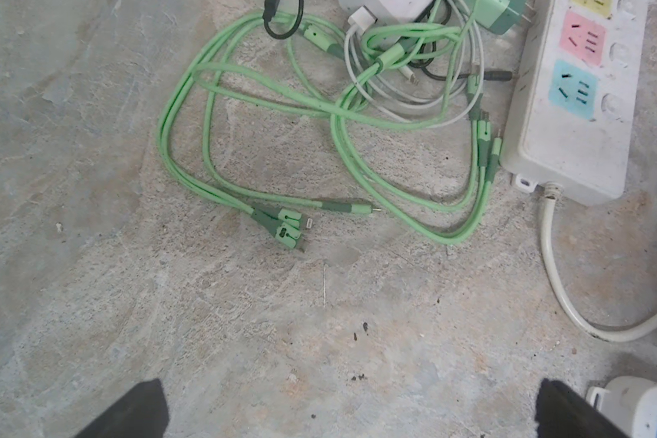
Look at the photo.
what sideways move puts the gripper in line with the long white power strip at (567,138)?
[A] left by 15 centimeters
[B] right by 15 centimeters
[B] right by 15 centimeters

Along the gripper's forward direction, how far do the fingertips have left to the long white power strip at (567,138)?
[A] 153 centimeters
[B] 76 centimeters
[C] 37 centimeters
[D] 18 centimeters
[D] 18 centimeters

